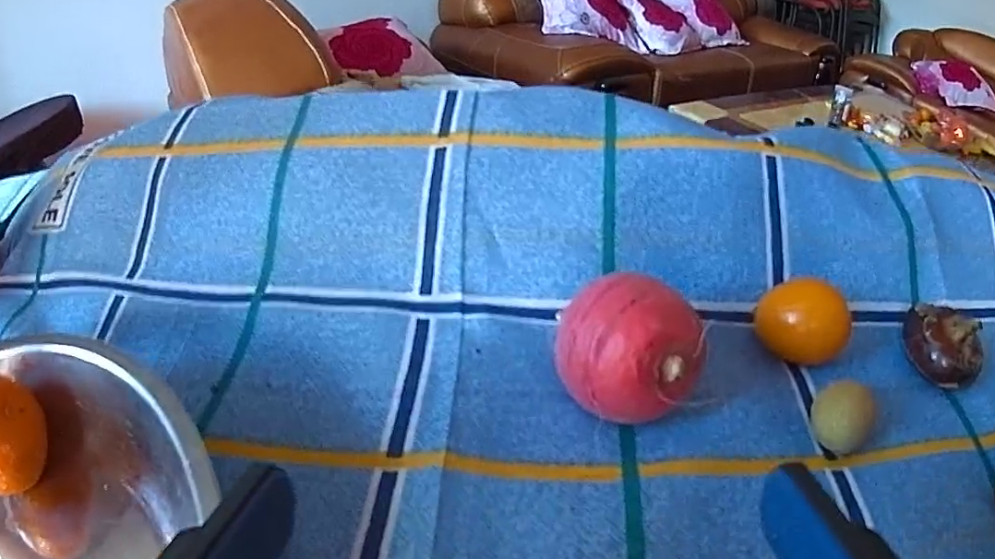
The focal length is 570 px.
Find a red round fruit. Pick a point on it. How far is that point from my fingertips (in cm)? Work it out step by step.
Where the fingertips would meet: pixel (525, 455), depth ≈ 13.1 cm
Red round fruit: pixel (631, 340), depth ≈ 16.9 cm
Forward = object depth − fingertip depth = 16.9 − 13.1 = 3.8 cm
Right of the fingertips ≈ 3.2 cm
Down from the fingertips ≈ -2.5 cm
Straight-line distance = √(forward² + right² + down²) = √(3.8² + 3.2² + (-2.5)²) = 5.6 cm
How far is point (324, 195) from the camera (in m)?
0.244
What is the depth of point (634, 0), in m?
2.196
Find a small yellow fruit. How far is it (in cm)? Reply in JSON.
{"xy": [842, 420], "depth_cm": 17.2}
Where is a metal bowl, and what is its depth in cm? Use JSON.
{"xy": [118, 428], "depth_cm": 15.8}
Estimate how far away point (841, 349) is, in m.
0.203
